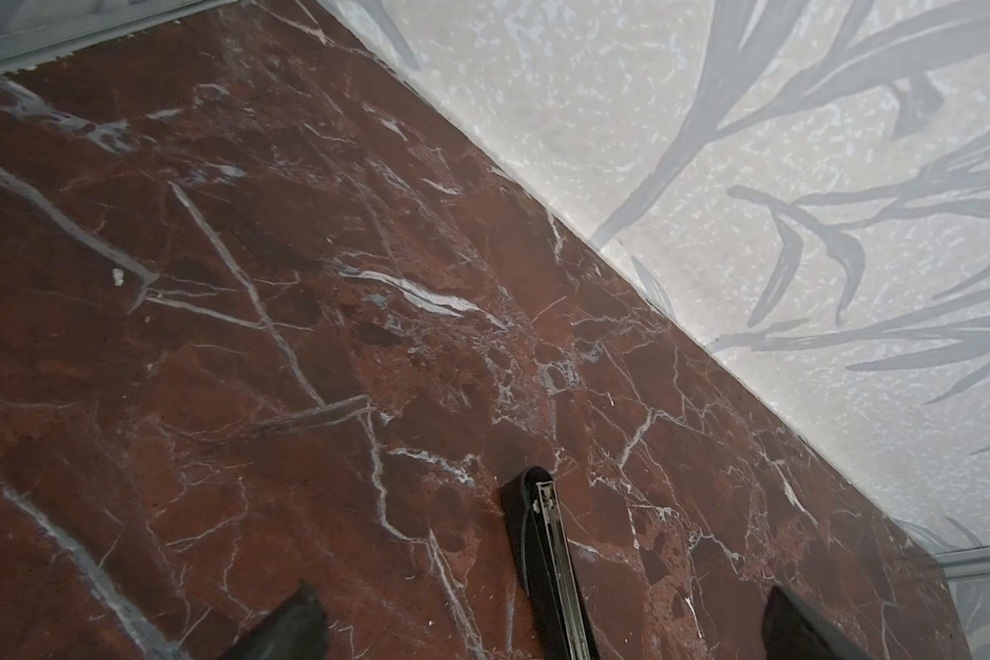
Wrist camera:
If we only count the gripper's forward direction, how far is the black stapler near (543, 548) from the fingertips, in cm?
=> approximately 12.4 cm
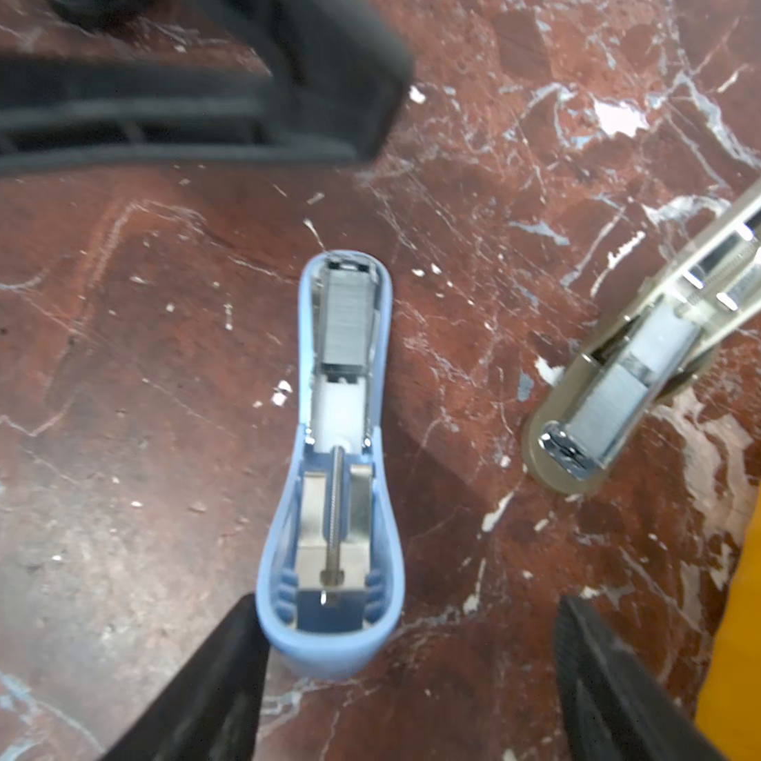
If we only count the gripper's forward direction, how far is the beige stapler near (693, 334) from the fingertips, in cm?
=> approximately 6.1 cm
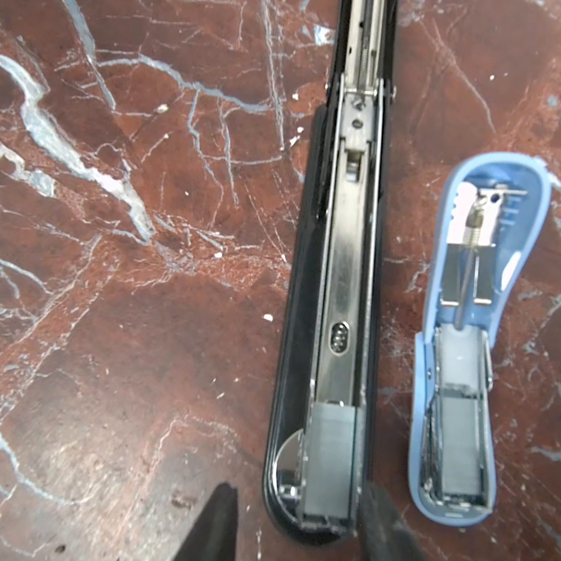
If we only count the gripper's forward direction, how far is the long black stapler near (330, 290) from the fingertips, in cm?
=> approximately 4.6 cm
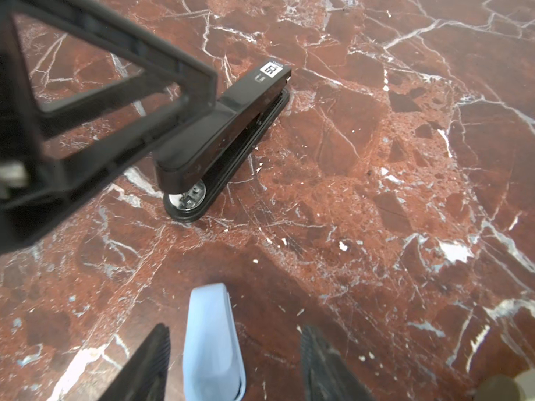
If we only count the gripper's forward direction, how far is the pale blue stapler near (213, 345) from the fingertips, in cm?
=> approximately 2.3 cm
